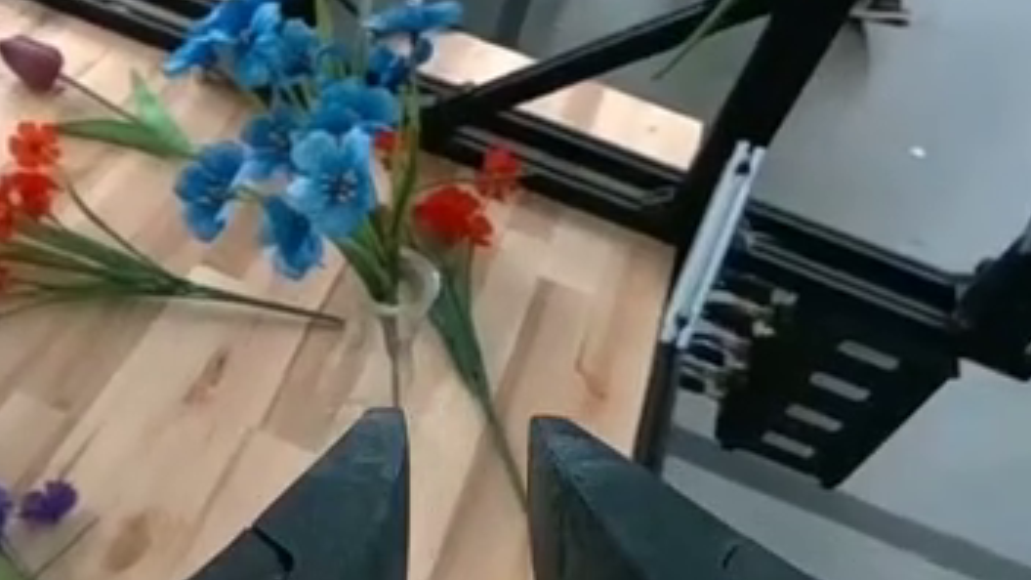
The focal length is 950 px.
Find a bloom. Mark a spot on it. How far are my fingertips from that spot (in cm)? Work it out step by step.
Where the fingertips would meet: pixel (481, 463), depth: about 11.0 cm
Bloom: pixel (291, 235), depth: about 33.6 cm
Ahead = object depth - fingertip depth = 33.6 - 11.0 = 22.6 cm
Right of the fingertips: about -4.6 cm
Down from the fingertips: about -4.1 cm
Straight-line distance = sqrt(ahead^2 + right^2 + down^2) = sqrt(22.6^2 + (-4.6)^2 + (-4.1)^2) = 23.4 cm
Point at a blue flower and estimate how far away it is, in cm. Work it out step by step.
Pixel: (332, 188)
Opposite edges: (330, 133), (330, 235)
Apparent size = 235 - 133 = 102 px
Actual size: about 3.4 cm
Depth = focal length * actual size / apparent size = 950 * 3.4 / 102 = 31.7 cm
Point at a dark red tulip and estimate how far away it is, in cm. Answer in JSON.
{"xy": [30, 57], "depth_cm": 72.4}
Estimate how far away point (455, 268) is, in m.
0.670
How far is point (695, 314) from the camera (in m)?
0.684
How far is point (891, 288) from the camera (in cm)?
75.1
